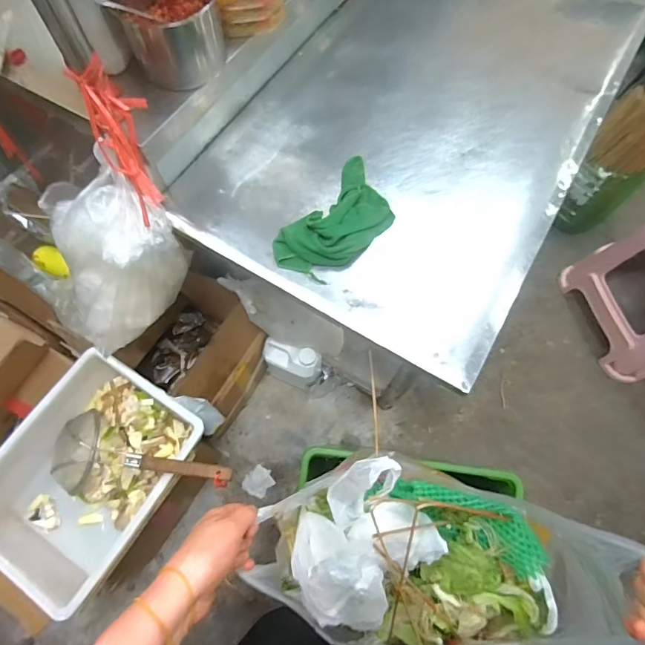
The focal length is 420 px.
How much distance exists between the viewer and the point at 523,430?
4.017ft

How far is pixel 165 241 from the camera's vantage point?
0.691 m

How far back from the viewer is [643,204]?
160.0cm

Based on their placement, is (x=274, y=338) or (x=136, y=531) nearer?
(x=136, y=531)

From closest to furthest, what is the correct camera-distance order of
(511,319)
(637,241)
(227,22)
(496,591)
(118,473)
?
(496,591) < (227,22) < (118,473) < (637,241) < (511,319)

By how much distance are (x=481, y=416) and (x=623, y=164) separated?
900 millimetres

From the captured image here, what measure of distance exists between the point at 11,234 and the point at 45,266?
116 millimetres

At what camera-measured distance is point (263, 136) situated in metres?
0.785

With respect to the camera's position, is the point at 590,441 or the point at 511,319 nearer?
the point at 590,441

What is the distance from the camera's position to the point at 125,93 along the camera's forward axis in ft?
2.232

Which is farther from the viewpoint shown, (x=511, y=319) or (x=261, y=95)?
(x=511, y=319)

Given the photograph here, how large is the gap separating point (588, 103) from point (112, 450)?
120.7 cm

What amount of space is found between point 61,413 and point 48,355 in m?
0.193

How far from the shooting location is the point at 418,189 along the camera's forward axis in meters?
0.750

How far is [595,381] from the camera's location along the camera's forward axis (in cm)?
131.5

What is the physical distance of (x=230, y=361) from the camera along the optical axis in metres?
1.022

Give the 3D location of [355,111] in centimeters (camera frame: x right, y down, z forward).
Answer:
(6.2, -40.2, 80.5)

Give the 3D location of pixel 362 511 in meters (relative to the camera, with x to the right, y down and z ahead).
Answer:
(0.053, 0.253, 0.563)

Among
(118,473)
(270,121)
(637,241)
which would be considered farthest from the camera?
(637,241)

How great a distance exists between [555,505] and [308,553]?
101.0cm

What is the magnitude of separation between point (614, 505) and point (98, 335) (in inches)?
55.40

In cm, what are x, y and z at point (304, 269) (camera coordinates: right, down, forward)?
(-2.8, -8.5, 67.1)

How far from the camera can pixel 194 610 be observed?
0.332m
